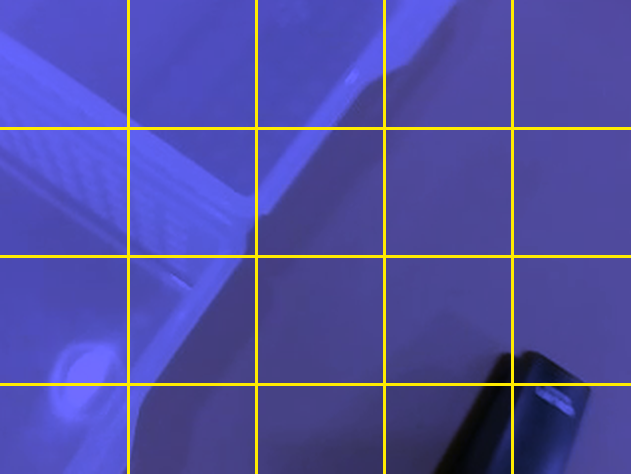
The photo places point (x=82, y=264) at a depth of 10.4 inches.
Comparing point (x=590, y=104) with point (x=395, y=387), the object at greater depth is point (x=590, y=104).
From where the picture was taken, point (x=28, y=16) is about 11.3 inches away.
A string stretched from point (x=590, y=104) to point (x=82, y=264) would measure 9.1 inches.
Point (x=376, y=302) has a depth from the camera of 10.9 inches.
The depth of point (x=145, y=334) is 10.2 inches.
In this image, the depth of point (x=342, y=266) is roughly 11.0 inches.
